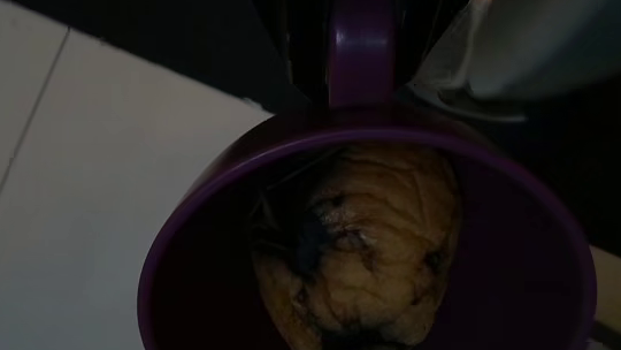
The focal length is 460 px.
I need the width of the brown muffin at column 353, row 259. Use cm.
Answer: 6
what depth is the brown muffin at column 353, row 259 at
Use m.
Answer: 0.10
